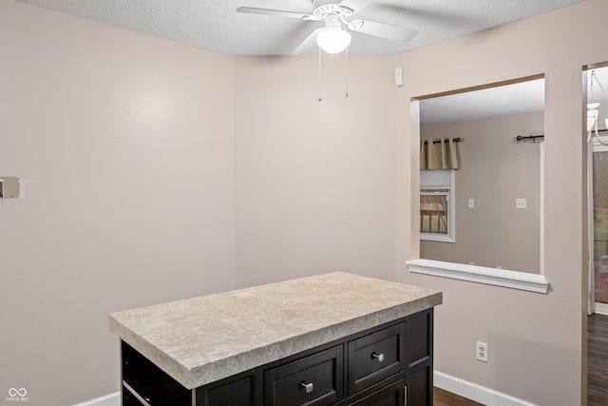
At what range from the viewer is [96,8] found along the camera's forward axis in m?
2.13

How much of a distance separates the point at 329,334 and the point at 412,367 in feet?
1.79

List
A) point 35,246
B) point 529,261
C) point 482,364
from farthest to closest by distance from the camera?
point 529,261 → point 482,364 → point 35,246

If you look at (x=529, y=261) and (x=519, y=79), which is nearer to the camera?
(x=519, y=79)

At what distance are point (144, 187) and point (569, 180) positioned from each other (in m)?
2.44

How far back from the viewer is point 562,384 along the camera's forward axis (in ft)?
7.19

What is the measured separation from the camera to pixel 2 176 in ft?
6.63

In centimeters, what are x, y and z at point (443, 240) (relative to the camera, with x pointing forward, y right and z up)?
(522, 181, -48)

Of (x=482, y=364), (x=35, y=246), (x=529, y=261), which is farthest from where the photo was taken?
(x=529, y=261)

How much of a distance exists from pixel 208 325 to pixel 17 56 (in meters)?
1.81

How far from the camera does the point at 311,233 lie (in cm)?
290

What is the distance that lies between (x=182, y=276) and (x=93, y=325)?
60cm

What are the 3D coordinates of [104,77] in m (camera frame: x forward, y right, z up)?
(2.34, -1.17, 0.73)

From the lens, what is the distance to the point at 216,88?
2.85 meters

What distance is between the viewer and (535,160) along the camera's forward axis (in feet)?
14.6

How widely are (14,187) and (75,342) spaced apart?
2.96 feet

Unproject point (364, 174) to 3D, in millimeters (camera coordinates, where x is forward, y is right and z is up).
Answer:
(2861, 430, 203)

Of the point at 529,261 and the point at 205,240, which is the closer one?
the point at 205,240

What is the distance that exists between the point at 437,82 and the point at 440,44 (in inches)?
9.5

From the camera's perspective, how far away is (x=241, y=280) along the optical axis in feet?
9.73

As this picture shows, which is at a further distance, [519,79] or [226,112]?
[226,112]

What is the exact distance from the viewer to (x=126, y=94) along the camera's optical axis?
7.96 feet

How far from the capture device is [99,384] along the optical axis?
2.33m
